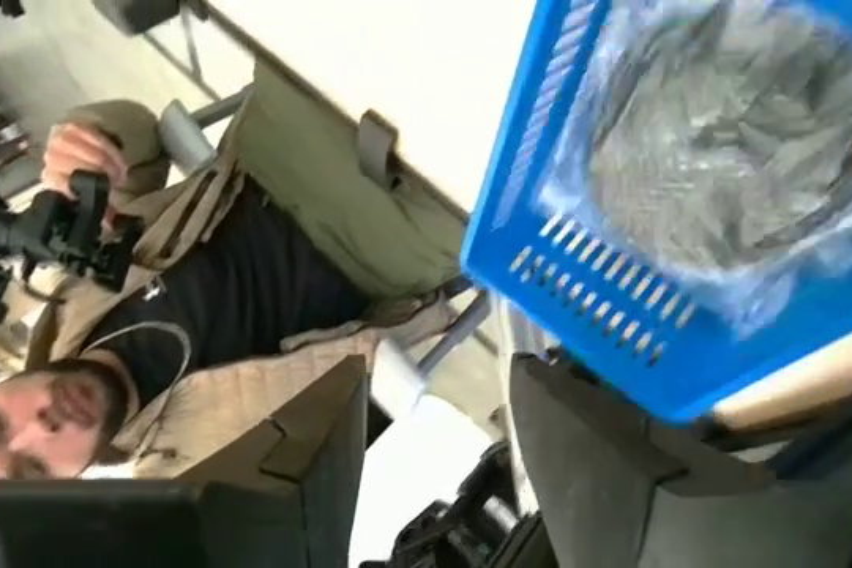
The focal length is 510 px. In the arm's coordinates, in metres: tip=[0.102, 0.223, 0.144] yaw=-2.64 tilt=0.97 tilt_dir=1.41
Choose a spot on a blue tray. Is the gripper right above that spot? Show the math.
Blue tray: at (660, 347)
Where the gripper would land: (730, 48)
Offset right in the picture: about 0.049 m (measured in the arm's xy plane; from this camera angle, the point appears left of the landing spot)
Offset up in the picture: about -0.101 m
Picture right, in the arm's axes = (cos(yaw), sin(yaw)) = (cos(-2.64), sin(-2.64)) = (-0.877, -0.481)
Picture up, in the arm's axes = (-sin(yaw), cos(yaw)) = (0.481, -0.877)
Move = offset right * picture right + offset up * picture up = 0.049 * (-0.877, -0.481) + (-0.101) * (0.481, -0.877) = (-0.092, 0.065) m
New position = tip + move = (0.102, 0.223) + (-0.092, 0.065) = (0.010, 0.288) m
Distance to move = sqrt((-0.092)^2 + 0.065^2) = 0.113 m
Lined up (within 0.02 m)? 0.113 >= 0.02, so no
